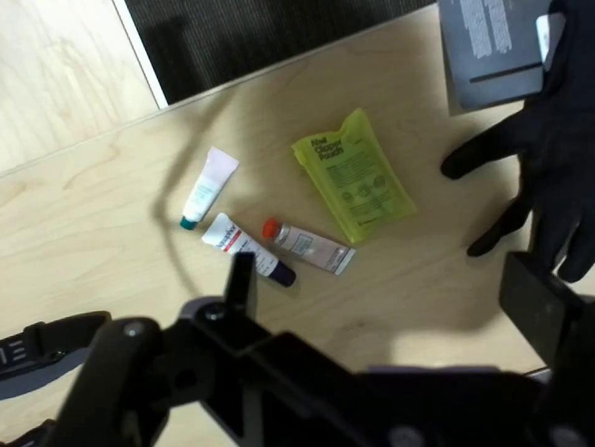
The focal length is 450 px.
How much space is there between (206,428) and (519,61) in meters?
0.437

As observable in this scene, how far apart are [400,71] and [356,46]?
39 mm

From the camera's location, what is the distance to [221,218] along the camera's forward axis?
37.1 cm

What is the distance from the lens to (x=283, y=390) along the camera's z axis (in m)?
0.084

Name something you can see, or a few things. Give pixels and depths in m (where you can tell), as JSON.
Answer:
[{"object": "dark-capped tube", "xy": [250, 248]}, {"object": "yellow pouch", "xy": [356, 177], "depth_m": 0.358}, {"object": "red-capped tube", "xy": [310, 246], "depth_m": 0.377}, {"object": "white tube", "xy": [211, 186], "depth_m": 0.360}]

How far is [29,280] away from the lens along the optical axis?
390 millimetres

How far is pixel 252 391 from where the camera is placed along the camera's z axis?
9.4 centimetres

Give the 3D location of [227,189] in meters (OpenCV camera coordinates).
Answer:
(-0.057, -0.027, 0.367)

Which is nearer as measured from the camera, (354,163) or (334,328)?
(354,163)

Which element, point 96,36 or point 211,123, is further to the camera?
point 96,36

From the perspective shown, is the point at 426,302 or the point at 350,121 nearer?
the point at 350,121

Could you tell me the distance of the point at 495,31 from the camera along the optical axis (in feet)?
1.065

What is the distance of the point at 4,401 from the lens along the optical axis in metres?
0.455

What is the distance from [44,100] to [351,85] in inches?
10.81

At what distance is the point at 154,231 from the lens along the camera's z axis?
378 millimetres

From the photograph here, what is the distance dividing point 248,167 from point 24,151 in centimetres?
22.5

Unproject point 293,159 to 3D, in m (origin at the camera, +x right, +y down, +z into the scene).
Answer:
(-0.003, -0.050, 0.361)

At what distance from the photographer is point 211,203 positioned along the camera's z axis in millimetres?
366
